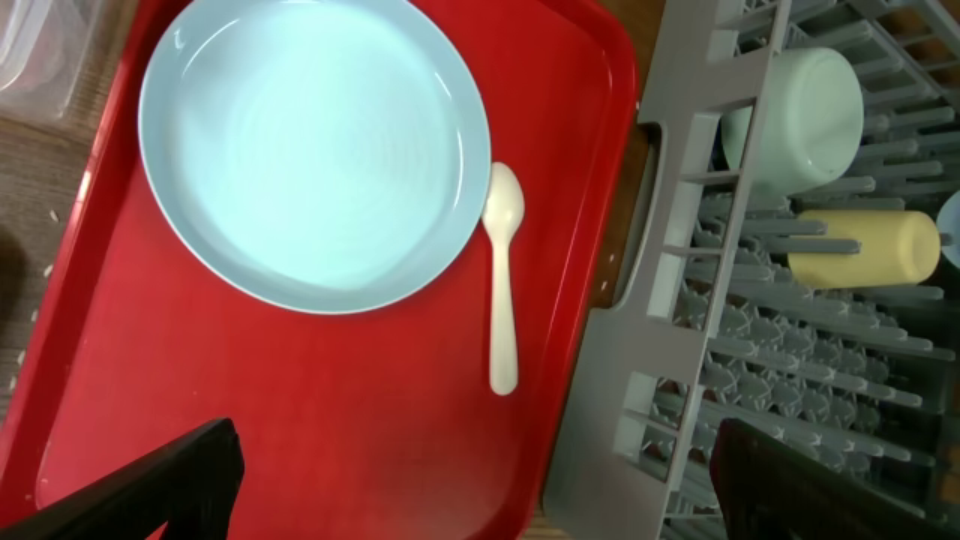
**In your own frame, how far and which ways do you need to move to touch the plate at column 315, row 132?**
left: 9.4 cm, up: 2.2 cm, forward: 21.2 cm

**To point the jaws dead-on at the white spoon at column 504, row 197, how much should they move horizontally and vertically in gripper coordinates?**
right: 1.6 cm, down: 2.6 cm

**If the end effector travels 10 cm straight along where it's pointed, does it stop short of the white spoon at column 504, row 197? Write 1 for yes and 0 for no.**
1

